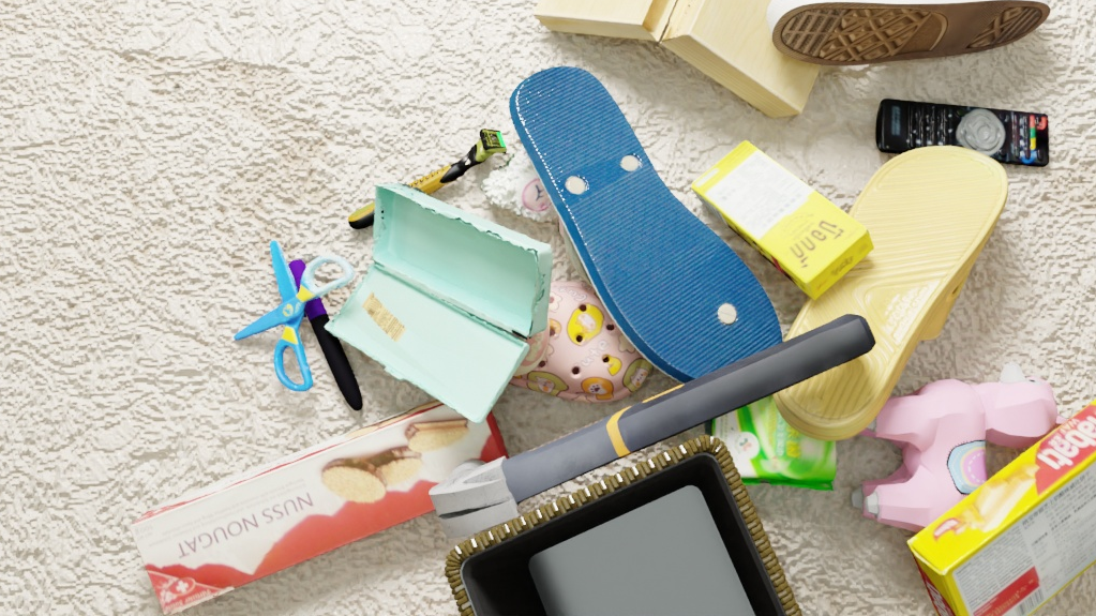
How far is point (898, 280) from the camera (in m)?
0.706
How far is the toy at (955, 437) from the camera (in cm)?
72.9
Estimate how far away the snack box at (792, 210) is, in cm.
75.1
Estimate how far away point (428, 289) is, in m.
0.703
